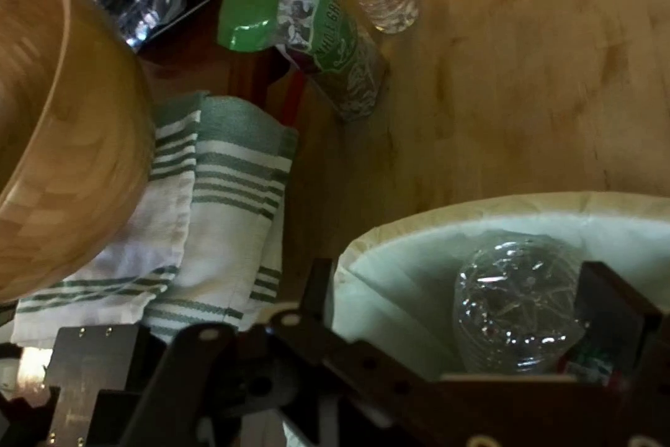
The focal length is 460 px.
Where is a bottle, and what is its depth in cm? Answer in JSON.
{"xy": [310, 28], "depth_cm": 41.3}
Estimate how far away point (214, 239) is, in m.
0.378
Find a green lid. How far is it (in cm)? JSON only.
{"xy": [252, 38], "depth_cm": 38.9}
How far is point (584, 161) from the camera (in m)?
0.410
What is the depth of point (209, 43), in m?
0.496
